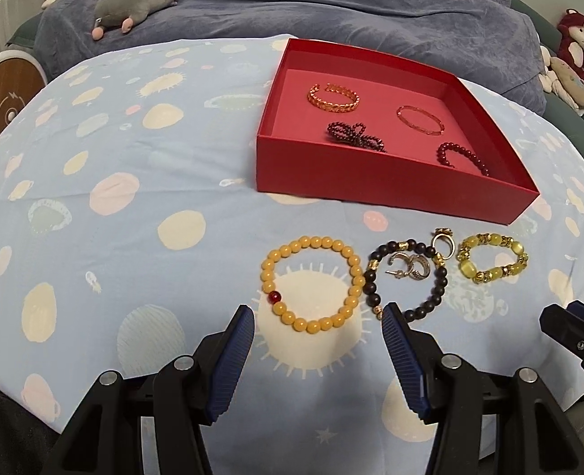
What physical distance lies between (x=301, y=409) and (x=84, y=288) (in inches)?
6.26

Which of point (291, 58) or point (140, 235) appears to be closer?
point (140, 235)

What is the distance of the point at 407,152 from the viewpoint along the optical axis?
0.816 ft

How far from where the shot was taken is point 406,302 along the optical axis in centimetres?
16.3

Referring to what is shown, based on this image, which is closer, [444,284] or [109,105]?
[444,284]

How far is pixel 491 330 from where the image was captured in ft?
0.498

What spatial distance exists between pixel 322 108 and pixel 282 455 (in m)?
0.302

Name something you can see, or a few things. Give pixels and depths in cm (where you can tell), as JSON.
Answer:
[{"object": "dark bead bracelet", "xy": [406, 279]}, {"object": "yellow-green bracelet", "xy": [492, 259]}, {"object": "light blue planet-print cloth", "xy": [137, 196], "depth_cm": 19.3}, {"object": "red bead bracelet", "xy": [462, 159]}, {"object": "thin gold bangle", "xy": [420, 119]}, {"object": "ring", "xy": [443, 243]}]

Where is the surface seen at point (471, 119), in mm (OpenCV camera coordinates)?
(222, -150, 271)

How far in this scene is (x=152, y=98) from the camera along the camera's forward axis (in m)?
0.276

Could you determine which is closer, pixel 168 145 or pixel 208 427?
pixel 208 427

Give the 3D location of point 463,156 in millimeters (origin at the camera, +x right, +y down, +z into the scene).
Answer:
(192, -92, 259)

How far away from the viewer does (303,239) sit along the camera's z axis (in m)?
0.180

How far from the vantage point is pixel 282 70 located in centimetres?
25.3

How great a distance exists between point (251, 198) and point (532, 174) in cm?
37.9

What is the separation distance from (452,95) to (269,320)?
380 millimetres

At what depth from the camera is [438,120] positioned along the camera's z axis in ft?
0.953

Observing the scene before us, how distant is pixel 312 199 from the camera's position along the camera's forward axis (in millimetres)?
203
